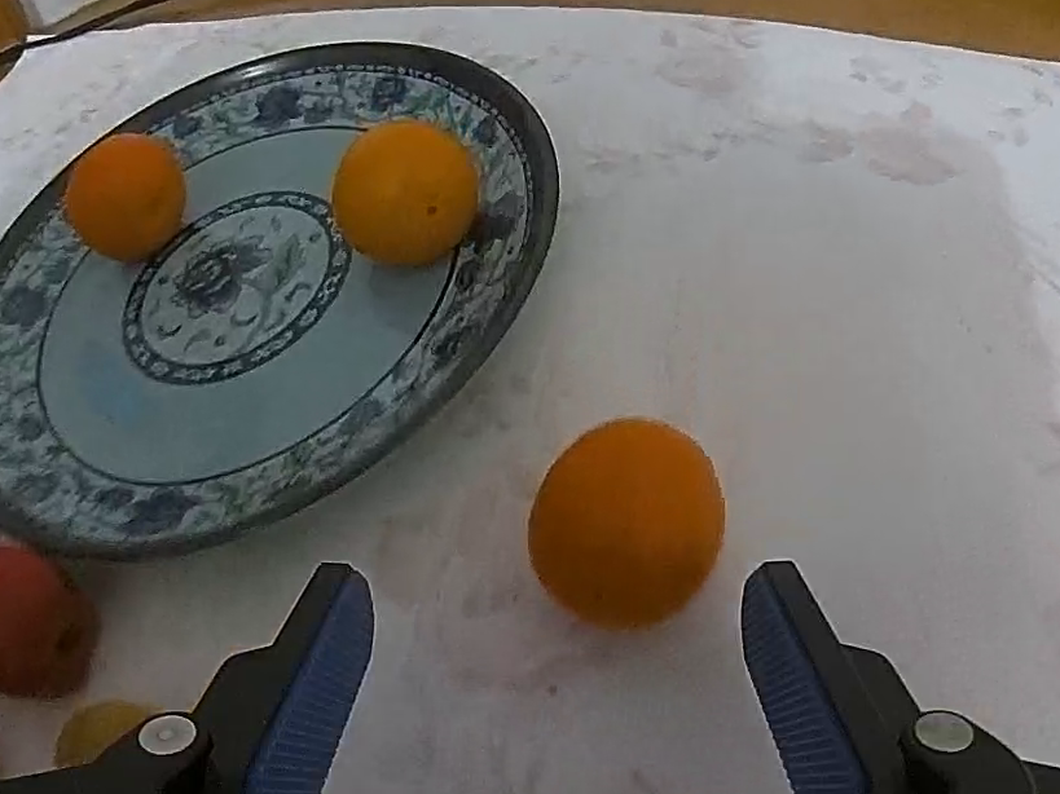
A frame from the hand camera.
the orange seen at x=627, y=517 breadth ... 0.030 m
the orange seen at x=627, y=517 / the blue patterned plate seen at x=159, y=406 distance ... 0.119 m
